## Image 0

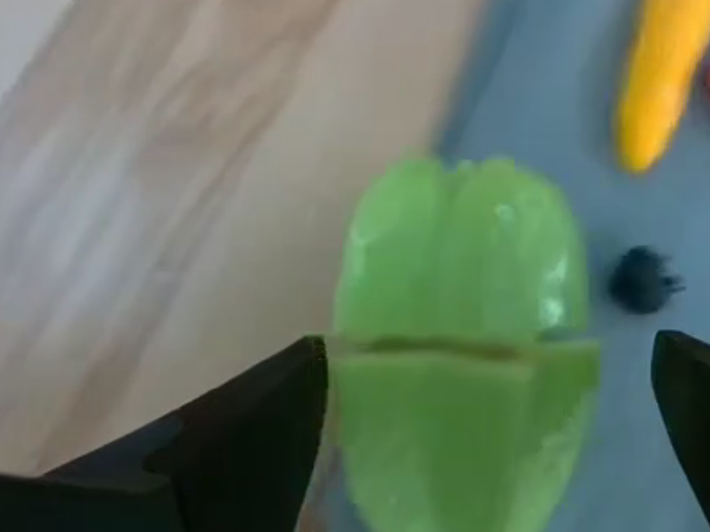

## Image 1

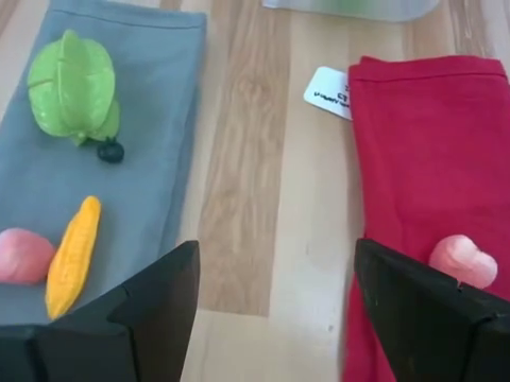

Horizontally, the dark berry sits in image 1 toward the left.
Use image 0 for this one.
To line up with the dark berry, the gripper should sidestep right.
